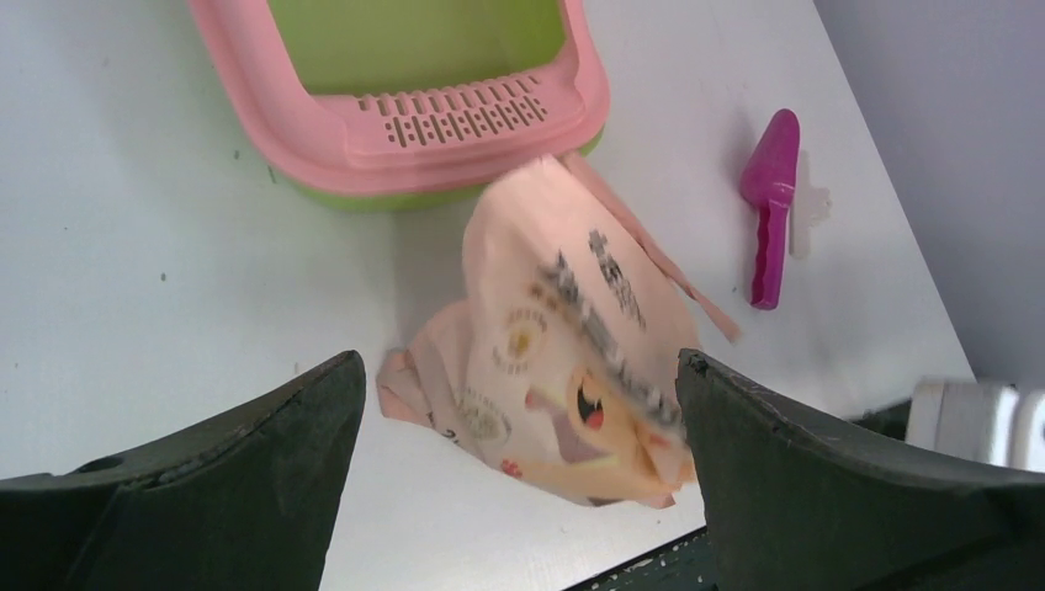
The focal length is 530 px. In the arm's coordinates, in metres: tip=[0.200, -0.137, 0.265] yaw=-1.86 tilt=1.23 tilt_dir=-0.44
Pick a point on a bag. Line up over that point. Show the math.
Bag: pixel (535, 369)
Where the gripper would land: (384, 429)
Gap right in the picture ~ 0.073 m
Gap up in the picture ~ 0.029 m
Picture right, in the arm's axes = (cos(yaw), sin(yaw)) = (cos(-1.86), sin(-1.86)) = (-0.285, -0.958)
Picture up, in the arm's axes = (-sin(yaw), cos(yaw)) = (0.958, -0.285)
Move = gap right * picture right + gap up * picture up = 0.073 * (-0.285, -0.958) + 0.029 * (0.958, -0.285) = (0.007, -0.078) m
Goal = tip + move = (0.200, -0.137) + (0.007, -0.078) = (0.207, -0.215) m
Length of the move = sqrt(0.007**2 + (-0.078)**2) = 0.078 m
Lined up already (within 0.02 m)? 0.078 >= 0.02, so no
